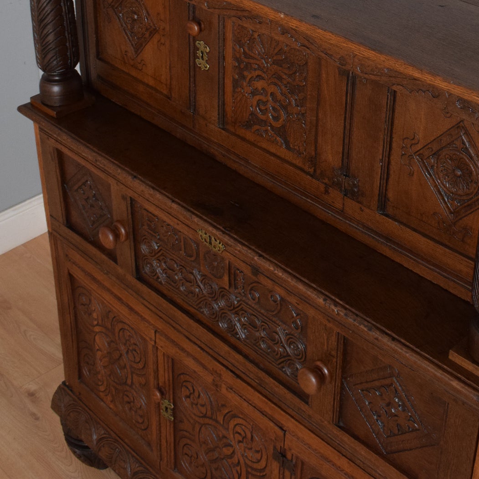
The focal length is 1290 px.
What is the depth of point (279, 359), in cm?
264.5
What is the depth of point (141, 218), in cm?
285.4
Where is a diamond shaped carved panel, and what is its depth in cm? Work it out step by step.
Pixel: (449, 169)
Edge pixels: (416, 134), (476, 208)
Span in the image = sqrt((476 - 416)**2 + (208 - 134)**2) = 95 px
True span ~ 17.0 cm
Depth = focal length * true span / span in the image = 1290 * 17.0 / 95 = 230.8 cm
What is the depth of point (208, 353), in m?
2.807
